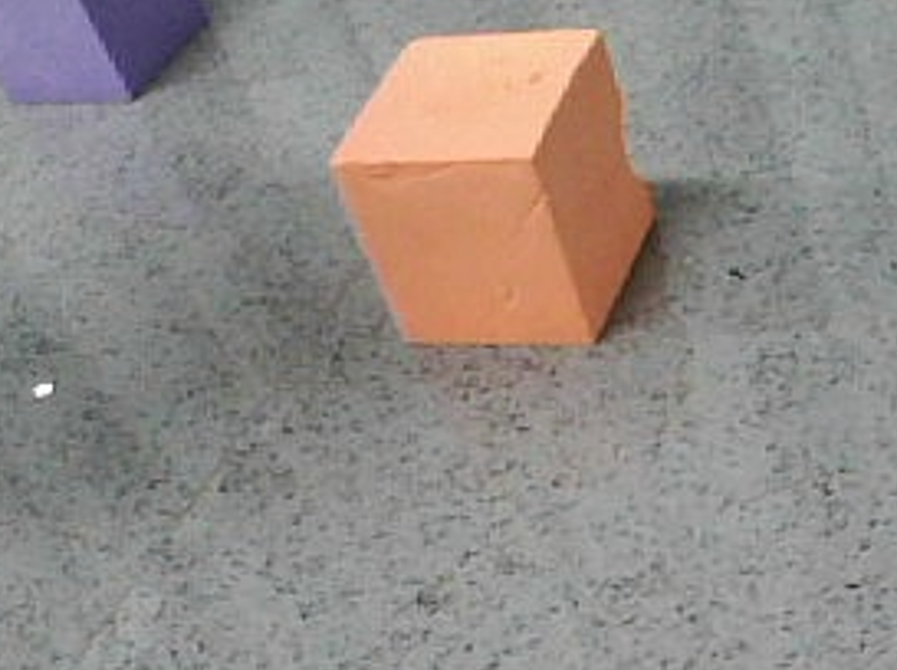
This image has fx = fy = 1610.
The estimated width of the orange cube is 8.4 cm.
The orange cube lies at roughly 41.8 cm from the camera.
